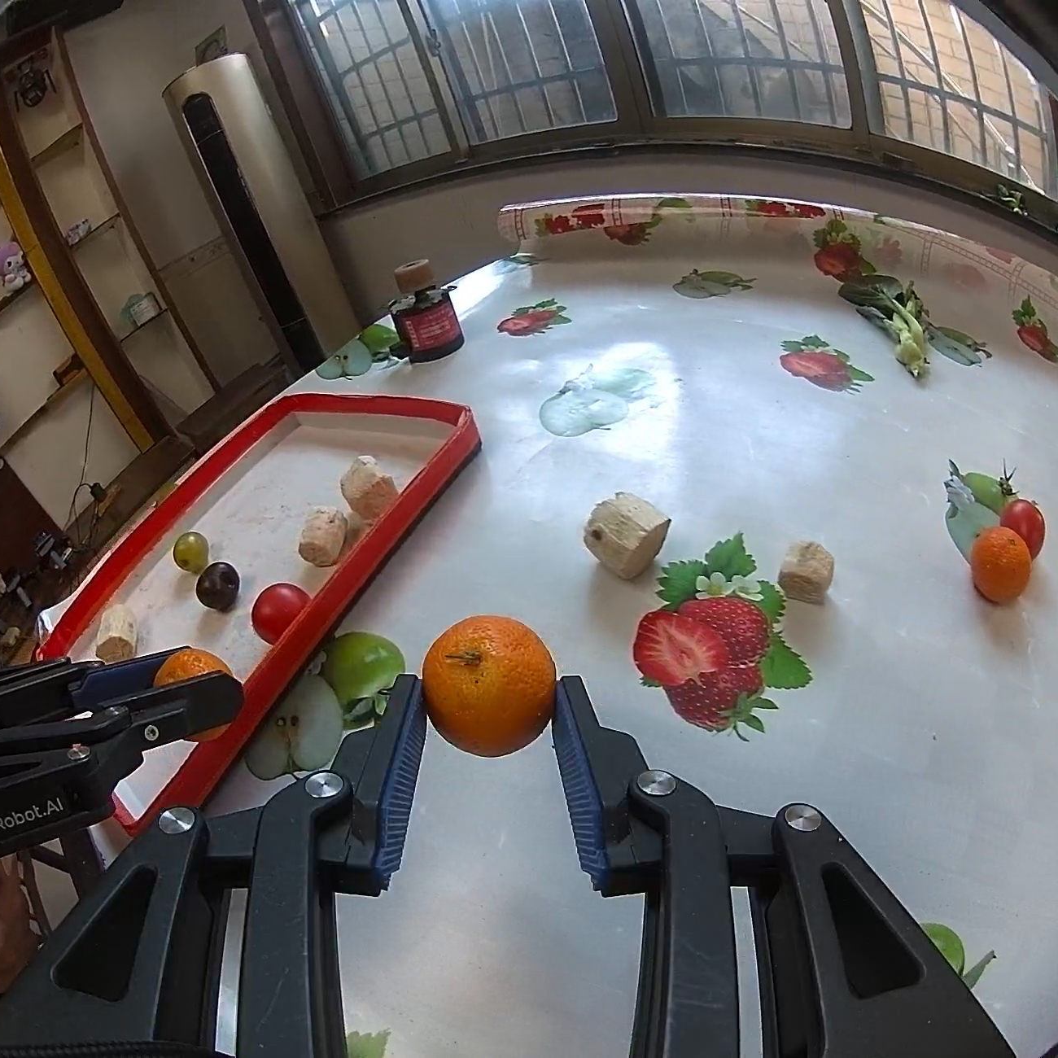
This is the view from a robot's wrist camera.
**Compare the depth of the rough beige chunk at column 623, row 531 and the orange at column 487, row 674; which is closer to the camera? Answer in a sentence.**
Pretty sure it's the orange.

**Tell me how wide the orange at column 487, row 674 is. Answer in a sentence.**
I'd estimate 30 millimetres.

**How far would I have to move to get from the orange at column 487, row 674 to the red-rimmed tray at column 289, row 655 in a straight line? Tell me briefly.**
Just about 139 millimetres.

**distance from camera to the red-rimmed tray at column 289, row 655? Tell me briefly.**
Approximately 212 millimetres.

